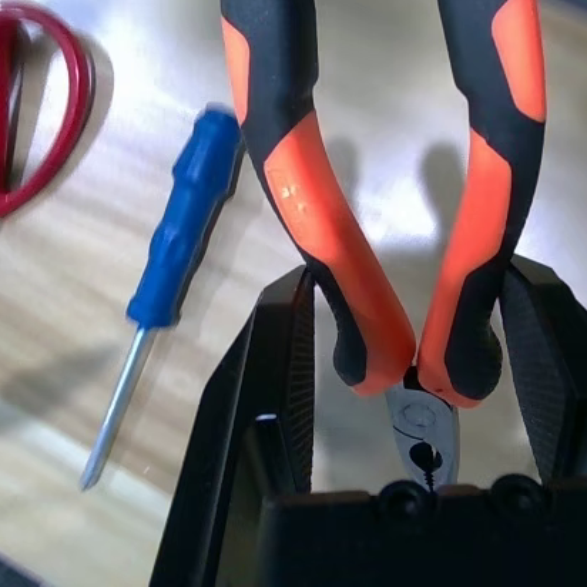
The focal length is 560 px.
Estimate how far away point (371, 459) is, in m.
0.223
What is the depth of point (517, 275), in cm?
11.5
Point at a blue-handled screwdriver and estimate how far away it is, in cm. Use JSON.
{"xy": [205, 167], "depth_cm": 22.7}
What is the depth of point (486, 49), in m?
0.091
